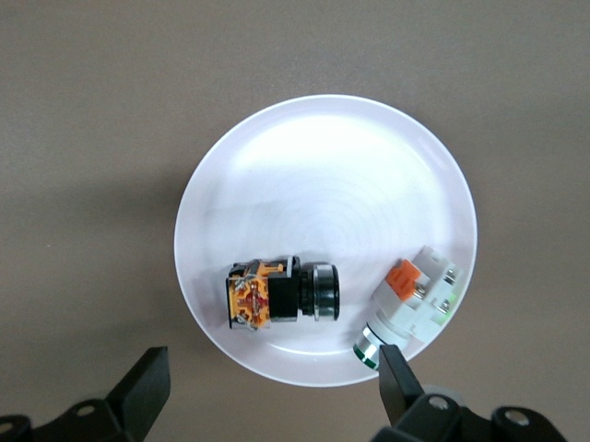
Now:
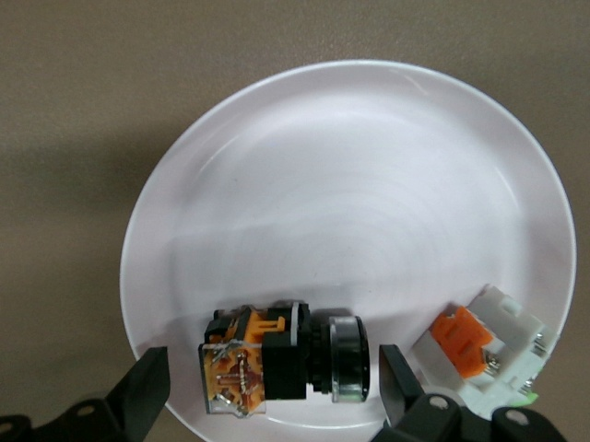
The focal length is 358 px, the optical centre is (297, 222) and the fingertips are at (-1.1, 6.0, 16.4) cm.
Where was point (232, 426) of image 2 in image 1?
[246, 348]
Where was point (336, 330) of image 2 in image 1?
[318, 273]
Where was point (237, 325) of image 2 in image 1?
[250, 269]
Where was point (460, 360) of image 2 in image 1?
[401, 291]
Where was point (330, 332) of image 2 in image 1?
[313, 274]
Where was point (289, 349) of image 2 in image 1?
[286, 280]
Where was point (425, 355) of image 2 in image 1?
[381, 294]
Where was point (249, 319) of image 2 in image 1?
[258, 266]
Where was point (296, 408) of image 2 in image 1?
[290, 331]
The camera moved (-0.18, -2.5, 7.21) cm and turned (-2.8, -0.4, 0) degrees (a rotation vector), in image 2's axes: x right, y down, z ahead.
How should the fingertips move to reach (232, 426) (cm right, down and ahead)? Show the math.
Match in image 1: (246, 348)
Lens distortion: small
Corrected for the turn = (246, 348) rotated by (2.8, 0.4, 0) degrees = (249, 329)
Parallax in y = 329 − 426 = -97 px
Pixels from centre = 329 − 222 = 107 px
Depth = (focal length × move down − pixels from centre × move ahead) / parallax = (358 × (-2.5) − 107 × 7.21) / (-97) = (-895 − 771.47) / (-97) = -1666.47 / (-97) = 17.2 cm
Right of the camera = (x − centre x) × depth / focal length = (232 − 297) × 17.2 / 358 = -3.1 cm
Down from the camera = (y − centre y) × depth / focal length = (426 − 222) × 17.2 / 358 = 9.8 cm
Offset = (right, down, depth) − fingertips = (-3.1, 9.8, 17.2) − (-1.1, 6.0, 16.4) = (-2.0, 3.8, 0.8) cm
Between the fingers? no
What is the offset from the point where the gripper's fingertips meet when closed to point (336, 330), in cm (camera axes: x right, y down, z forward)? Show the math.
Match in image 1: (318, 273)
Lens distortion: small
Corrected for the turn = (318, 273) rotated by (2.8, 0.4, 0) degrees = (320, 255)
Parallax in y = 255 − 330 = -75 px
Pixels from centre = 255 − 222 = 33 px
Depth = (focal length × move down − pixels from centre × move ahead) / parallax = (358 × (-2.5) − 33 × 7.21) / (-75) = (-895 − 237.93) / (-75) = -1132.93 / (-75) = 15.1 cm
Right of the camera = (x − centre x) × depth / focal length = (336 − 297) × 15.1 / 358 = 1.6 cm
Down from the camera = (y − centre y) × depth / focal length = (330 − 222) × 15.1 / 358 = 4.6 cm
Offset = (right, down, depth) − fingertips = (1.6, 4.6, 15.1) − (-1.1, 6.0, 16.4) = (2.7, -1.4, -1.3) cm
Between the fingers? maybe
